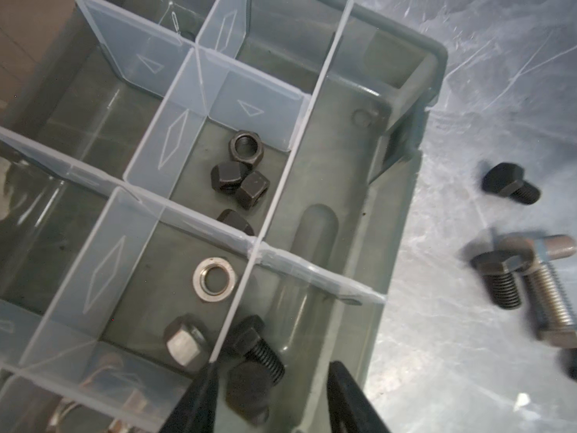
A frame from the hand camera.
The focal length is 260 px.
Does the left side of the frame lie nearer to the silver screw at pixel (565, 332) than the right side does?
no
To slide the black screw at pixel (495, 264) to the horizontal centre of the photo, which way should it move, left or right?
left
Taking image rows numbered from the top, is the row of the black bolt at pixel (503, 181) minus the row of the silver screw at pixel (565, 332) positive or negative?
negative
